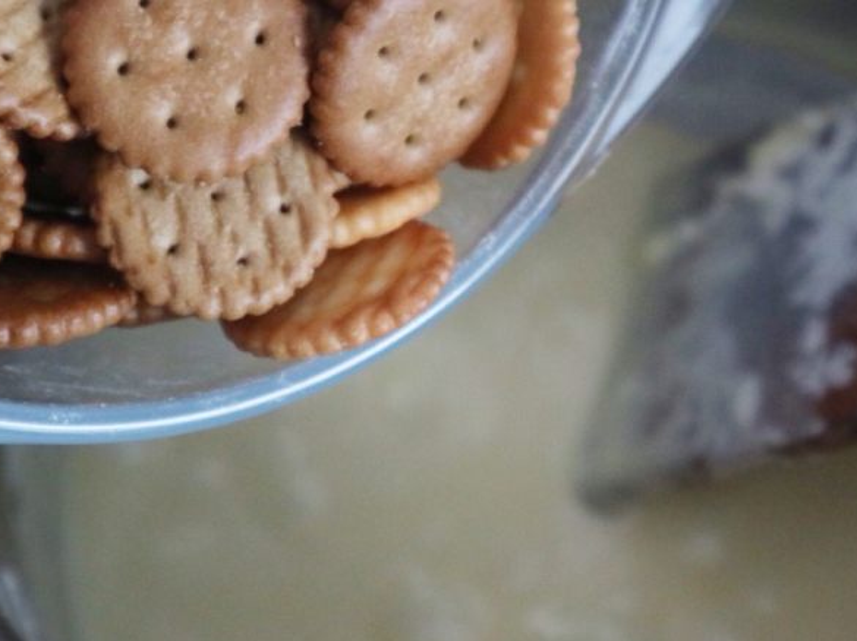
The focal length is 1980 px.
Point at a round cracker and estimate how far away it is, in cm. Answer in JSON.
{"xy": [220, 231], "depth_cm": 38.8}
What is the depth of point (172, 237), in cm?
38.4
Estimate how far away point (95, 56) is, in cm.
36.9
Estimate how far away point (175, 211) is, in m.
0.385
